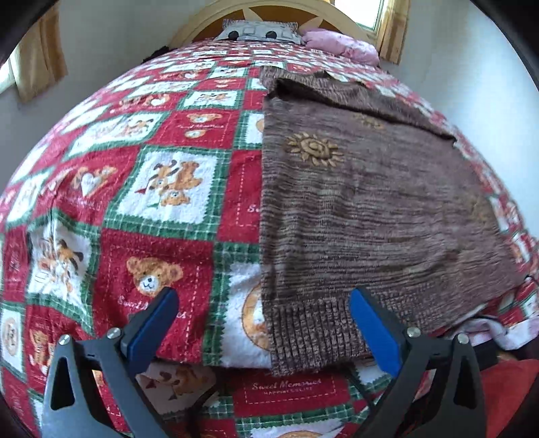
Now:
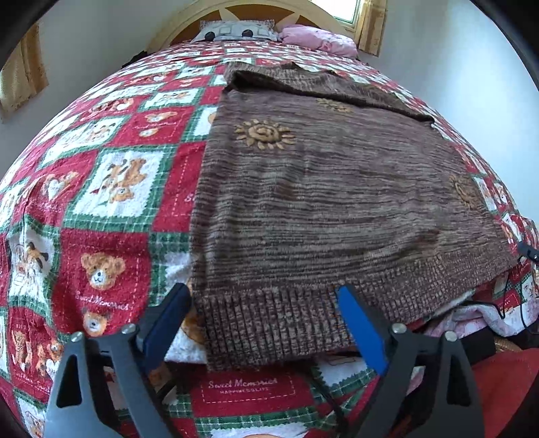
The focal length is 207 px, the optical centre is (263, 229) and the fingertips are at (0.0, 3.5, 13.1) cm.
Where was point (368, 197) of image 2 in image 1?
[405, 218]
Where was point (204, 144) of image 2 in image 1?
[259, 154]
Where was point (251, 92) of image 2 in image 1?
[291, 101]
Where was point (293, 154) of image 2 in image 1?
[344, 172]
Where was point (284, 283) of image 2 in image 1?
[340, 293]
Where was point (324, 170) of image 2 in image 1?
[370, 190]
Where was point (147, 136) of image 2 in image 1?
[195, 138]
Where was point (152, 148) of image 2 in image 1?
[203, 151]
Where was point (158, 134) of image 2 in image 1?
[206, 137]
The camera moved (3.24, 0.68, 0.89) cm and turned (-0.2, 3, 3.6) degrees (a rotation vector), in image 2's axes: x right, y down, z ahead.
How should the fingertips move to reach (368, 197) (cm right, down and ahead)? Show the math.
In image 1: (405, 218)
Lens distortion: too large to triangulate
Depth by eye ≈ 14.0 cm
Right of the camera ≈ 7.9 cm
Down from the camera ≈ -2.4 cm
From the fingertips = (right, down, depth) - fingertips = (7.9, -2.4, 14.0) - (0.0, 3.5, 13.1) = (7.9, -5.9, 0.9) cm
Between the fingers? no
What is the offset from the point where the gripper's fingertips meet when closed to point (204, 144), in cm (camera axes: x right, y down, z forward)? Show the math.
In image 1: (259, 154)
Lens distortion: too large to triangulate
Depth by eye ≈ 15.5 cm
Right of the camera ≈ -4.9 cm
Down from the camera ≈ -7.0 cm
From the fingertips = (right, down, depth) - fingertips = (-4.9, -7.0, 15.5) - (0.0, 3.5, 13.1) = (-4.9, -10.5, 2.4) cm
Between the fingers? no
